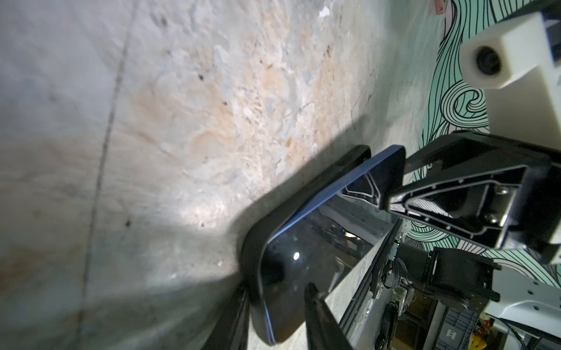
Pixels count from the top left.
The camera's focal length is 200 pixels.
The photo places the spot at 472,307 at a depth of 299 mm.
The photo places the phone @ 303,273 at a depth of 104 mm.
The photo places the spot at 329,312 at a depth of 73 mm.
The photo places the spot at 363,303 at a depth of 322 mm.
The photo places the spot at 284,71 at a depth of 88 mm.
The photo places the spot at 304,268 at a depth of 104 mm.
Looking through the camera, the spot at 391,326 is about 613 mm away.
